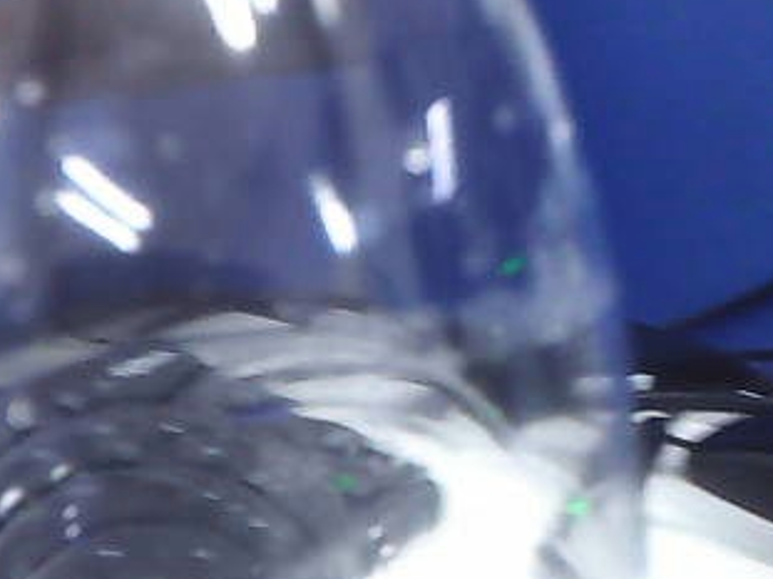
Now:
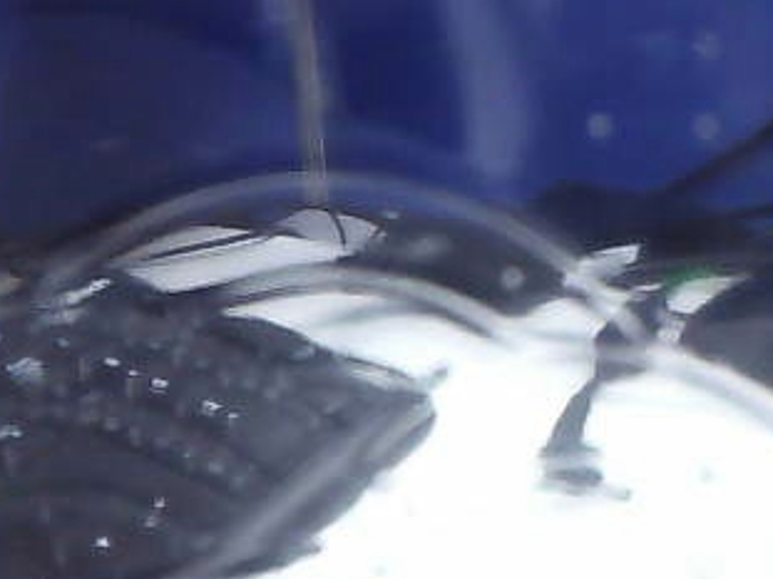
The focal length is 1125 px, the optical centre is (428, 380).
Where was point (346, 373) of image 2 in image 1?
[387, 463]
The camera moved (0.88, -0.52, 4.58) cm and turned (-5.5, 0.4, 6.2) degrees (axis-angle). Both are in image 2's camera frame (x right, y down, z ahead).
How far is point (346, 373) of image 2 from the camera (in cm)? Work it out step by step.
Match in image 1: (387, 463)
Lens distortion: small
With the camera's turn undone = (387, 463) rotated by (5.5, -0.4, -6.2) degrees = (383, 359)
Shift in x = 383 - 346 = 37 px
Pixels from centre = 383 - 428 = -45 px
Depth = (focal length * move right - pixels from centre * move ahead) / shift = (1125 * 0.88 - (-45) * 4.58) / 37 = (990 - (-206.1)) / 37 = 1196.1 / 37 = 32.3 cm
